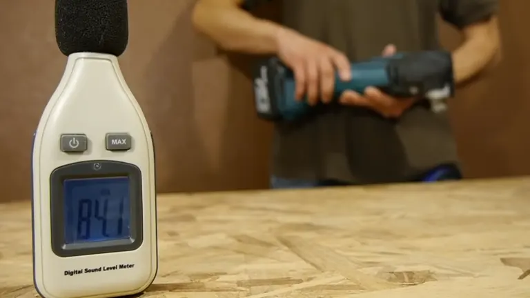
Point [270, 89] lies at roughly 1.29 m from the camera.
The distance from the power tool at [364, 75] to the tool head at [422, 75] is 0.10 m.
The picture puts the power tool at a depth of 1.31 m.
